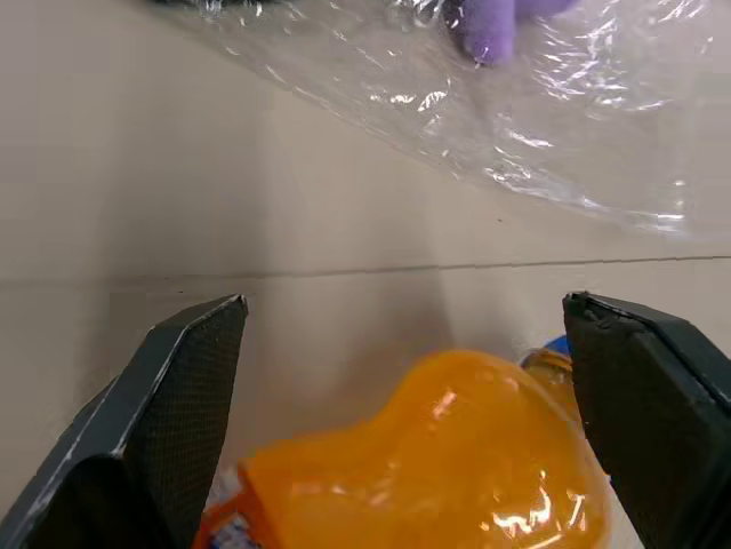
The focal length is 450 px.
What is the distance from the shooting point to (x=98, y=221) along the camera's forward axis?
0.418ft

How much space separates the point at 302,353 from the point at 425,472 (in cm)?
4.9

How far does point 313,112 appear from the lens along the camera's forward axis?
0.536 feet

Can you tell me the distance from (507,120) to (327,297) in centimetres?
10.6

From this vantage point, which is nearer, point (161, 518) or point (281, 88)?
point (161, 518)

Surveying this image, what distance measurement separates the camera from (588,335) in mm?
86

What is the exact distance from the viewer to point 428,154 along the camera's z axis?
16.7cm

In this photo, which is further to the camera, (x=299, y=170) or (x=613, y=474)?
(x=299, y=170)

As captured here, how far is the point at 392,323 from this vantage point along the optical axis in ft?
0.442

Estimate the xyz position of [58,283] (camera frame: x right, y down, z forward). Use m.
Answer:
(-0.079, 0.002, 0.117)

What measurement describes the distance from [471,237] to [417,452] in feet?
0.291

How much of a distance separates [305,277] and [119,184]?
2.45 inches

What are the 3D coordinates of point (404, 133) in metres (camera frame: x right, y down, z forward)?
(0.017, -0.053, 0.168)

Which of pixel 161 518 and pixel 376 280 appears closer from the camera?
pixel 161 518

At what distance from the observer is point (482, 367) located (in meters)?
0.097

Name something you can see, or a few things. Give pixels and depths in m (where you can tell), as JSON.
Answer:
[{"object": "round orange bottle", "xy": [433, 469], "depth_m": 0.086}, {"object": "clear wrap", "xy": [548, 126]}]

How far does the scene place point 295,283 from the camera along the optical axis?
0.134 m

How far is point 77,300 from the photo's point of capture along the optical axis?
4.55 inches
